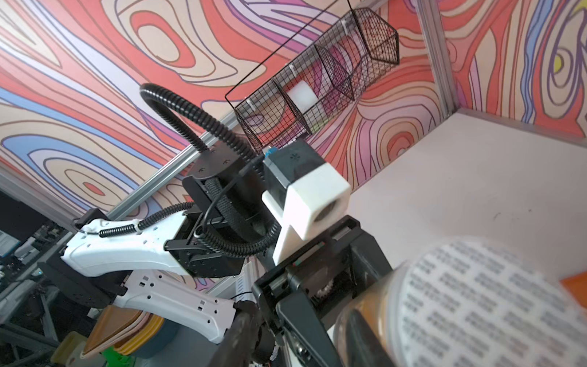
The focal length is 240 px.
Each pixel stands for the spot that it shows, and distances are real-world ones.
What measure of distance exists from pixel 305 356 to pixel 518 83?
2.343 ft

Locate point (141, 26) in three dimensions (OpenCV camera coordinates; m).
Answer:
(-0.317, -0.306, 0.524)

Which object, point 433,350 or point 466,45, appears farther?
point 466,45

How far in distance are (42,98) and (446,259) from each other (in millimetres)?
769

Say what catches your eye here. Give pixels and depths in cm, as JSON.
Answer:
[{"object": "white printed disc", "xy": [494, 327], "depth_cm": 5.9}]

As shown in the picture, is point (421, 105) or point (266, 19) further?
point (421, 105)

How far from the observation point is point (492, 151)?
0.56 metres

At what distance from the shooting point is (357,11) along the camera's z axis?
57.9cm

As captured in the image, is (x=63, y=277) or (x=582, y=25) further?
(x=582, y=25)

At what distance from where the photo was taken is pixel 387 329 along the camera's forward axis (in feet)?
0.22

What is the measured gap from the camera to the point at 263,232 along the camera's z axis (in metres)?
0.22

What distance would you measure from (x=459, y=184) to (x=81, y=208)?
94.7 cm

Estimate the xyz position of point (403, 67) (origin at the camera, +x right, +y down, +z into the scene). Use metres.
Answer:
(0.318, -0.309, 0.695)

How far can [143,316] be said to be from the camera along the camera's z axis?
681 millimetres

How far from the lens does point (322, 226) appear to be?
14.6 cm

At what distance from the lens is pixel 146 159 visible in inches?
25.28

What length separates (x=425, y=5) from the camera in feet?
2.03

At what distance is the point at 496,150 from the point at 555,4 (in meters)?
0.26
